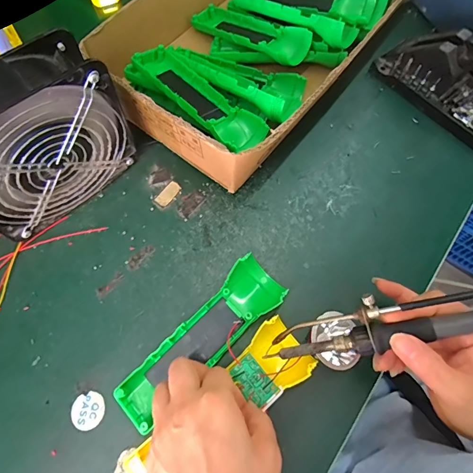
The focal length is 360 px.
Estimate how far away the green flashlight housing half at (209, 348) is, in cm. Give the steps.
Opposite edges: (126, 415), (267, 274)
True size ~ 17.4 cm
Size in pixels = sqrt((267 - 126)**2 + (415 - 274)**2) = 199 px
Distance from the camera = focal length * true size / size in pixels = 360 * 17.4 / 199 = 31.5 cm
